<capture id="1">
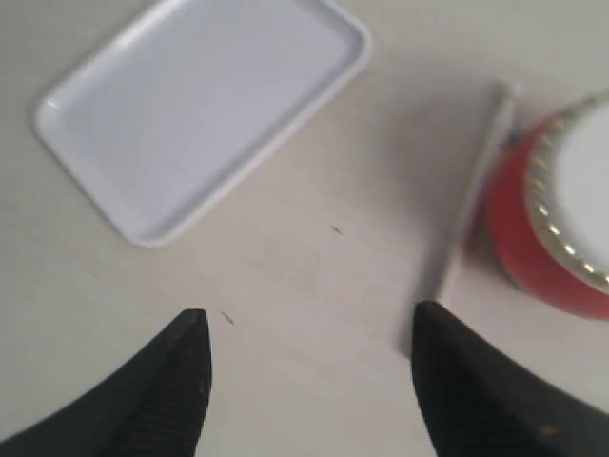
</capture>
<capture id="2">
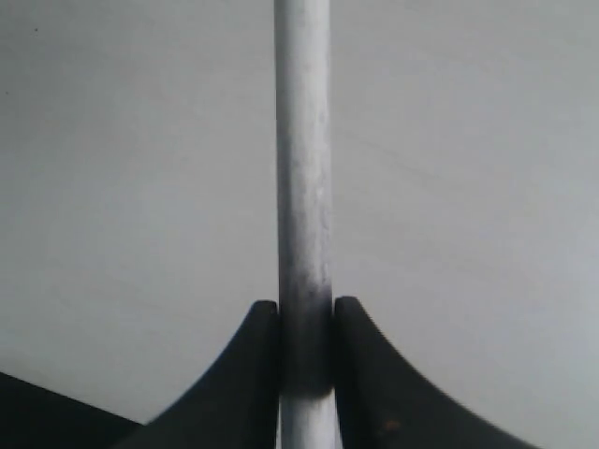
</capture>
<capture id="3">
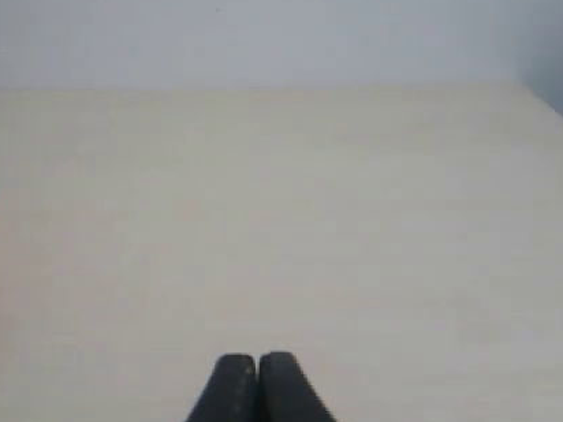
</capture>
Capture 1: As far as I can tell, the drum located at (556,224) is 24 cm from the camera.
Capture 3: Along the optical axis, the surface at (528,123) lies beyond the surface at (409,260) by 19 cm.
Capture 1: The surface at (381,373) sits 33 cm from the camera.
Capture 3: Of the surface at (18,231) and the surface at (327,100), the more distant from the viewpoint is the surface at (327,100).
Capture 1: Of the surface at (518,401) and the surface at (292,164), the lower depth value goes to the surface at (518,401).
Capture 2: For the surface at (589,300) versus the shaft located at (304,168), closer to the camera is the shaft located at (304,168).
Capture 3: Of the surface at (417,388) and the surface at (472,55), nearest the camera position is the surface at (417,388).
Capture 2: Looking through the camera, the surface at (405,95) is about 23 cm away.
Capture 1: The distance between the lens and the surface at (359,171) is 37 cm.
